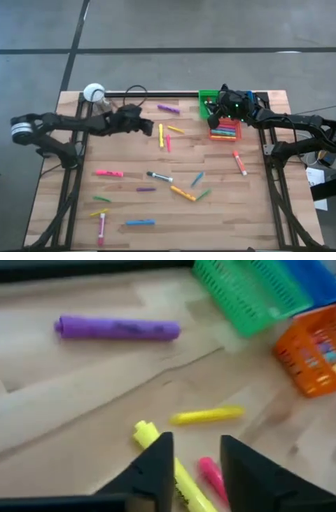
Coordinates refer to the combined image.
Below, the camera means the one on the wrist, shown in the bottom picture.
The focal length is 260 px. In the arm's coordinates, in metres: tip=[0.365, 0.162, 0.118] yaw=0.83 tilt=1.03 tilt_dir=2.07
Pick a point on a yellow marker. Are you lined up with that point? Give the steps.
Yellow marker: at (182, 492)
Where the gripper would land if lowered vertically: (122, 497)
Gap right in the image ≈ 0.044 m
Gap up in the image ≈ 0.007 m
Image right, in the arm's axes = (cos(yaw), sin(yaw)) = (cos(0.83), sin(0.83)) = (0.675, 0.738)
Image up, in the arm's axes = (-sin(yaw), cos(yaw)) = (-0.738, 0.675)
Move = gap right × image right + gap up × image up = 0.044 × (0.675, 0.738) + 0.007 × (-0.738, 0.675) = (0.025, 0.037) m
New position = tip + move = (0.365, 0.162) + (0.025, 0.037) = (0.390, 0.199) m
Distance to move = √(0.025² + 0.037²) = 0.045 m
Lined up (within 0.02 m)? 0.045 ≥ 0.02, so no
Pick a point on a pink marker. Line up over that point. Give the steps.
Pink marker: at (213, 479)
Where the gripper would land if lowered vertically: (122, 497)
Gap right in the image ≈ 0.076 m
Gap up in the image ≈ 0.022 m
Image right, in the arm's axes = (cos(yaw), sin(yaw)) = (cos(0.83), sin(0.83)) = (0.675, 0.738)
Image up, in the arm's axes = (-sin(yaw), cos(yaw)) = (-0.738, 0.675)
Move = gap right × image right + gap up × image up = 0.076 × (0.675, 0.738) + 0.022 × (-0.738, 0.675) = (0.035, 0.071) m
New position = tip + move = (0.365, 0.162) + (0.035, 0.071) = (0.400, 0.233) m
Distance to move = √(0.035² + 0.071²) = 0.079 m
Lined up before moving (within 0.02 m)? 0.079 ≥ 0.02, so no
